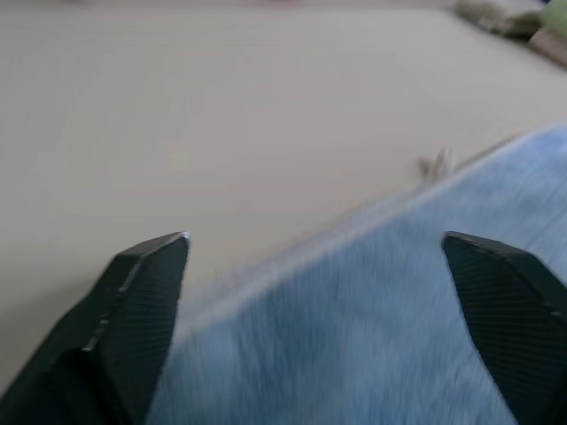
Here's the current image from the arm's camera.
Is pixel (108, 296) further away from the camera than pixel (407, 260)?
No
For pixel (533, 142) and pixel (400, 222), whose distance to the camera is larger?
pixel (533, 142)
From where the camera stands, is pixel (399, 248) or pixel (275, 318) closer?
pixel (275, 318)
What's the depth to pixel (325, 358), in cm? Digits only.
11.6
Measure the straight-line distance from pixel (533, 142) to pixel (275, 318). Use cm. Digits only.
28.5
